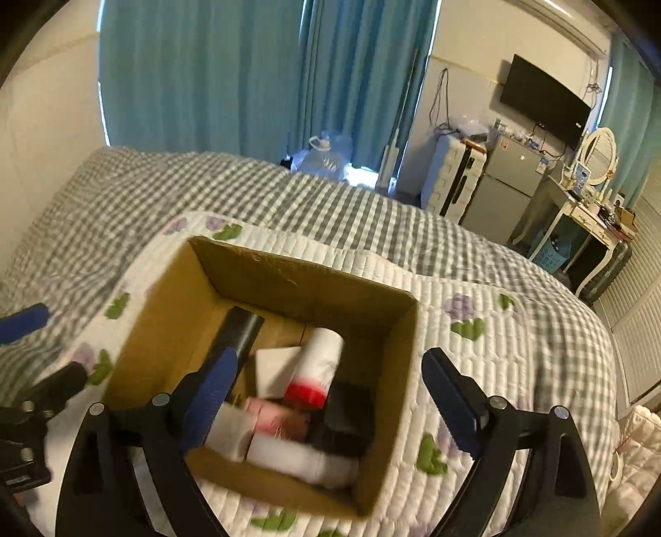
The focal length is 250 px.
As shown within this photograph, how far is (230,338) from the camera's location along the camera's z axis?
25.9 centimetres

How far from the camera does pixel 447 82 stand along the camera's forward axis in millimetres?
1258

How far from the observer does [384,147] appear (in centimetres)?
184.0

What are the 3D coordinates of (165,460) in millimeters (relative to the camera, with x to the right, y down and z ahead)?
(-43, 48, 43)

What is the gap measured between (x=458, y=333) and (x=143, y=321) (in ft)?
1.081

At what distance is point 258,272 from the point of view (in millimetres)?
233

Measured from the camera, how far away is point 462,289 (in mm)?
317

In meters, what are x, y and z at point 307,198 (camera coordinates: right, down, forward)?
(-0.040, -0.135, 0.424)

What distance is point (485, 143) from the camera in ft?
3.889

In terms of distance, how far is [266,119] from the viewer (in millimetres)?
1439

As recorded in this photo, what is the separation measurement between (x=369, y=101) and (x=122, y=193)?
73.63 inches

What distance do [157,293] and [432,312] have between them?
0.305 metres

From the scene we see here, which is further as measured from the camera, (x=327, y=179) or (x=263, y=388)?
(x=327, y=179)

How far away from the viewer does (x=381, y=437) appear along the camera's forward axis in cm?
16.4

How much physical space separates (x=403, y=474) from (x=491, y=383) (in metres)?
0.134

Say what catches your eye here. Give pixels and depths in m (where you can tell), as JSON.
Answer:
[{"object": "black cylinder", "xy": [242, 331], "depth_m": 0.265}, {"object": "water jug", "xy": [326, 159]}, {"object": "open cardboard box", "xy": [302, 285], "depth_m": 0.235}, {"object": "red cap", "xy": [306, 395], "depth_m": 0.194}]

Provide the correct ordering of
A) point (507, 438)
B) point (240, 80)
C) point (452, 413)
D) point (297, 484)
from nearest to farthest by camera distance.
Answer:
point (507, 438)
point (452, 413)
point (297, 484)
point (240, 80)

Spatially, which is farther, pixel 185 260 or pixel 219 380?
pixel 185 260
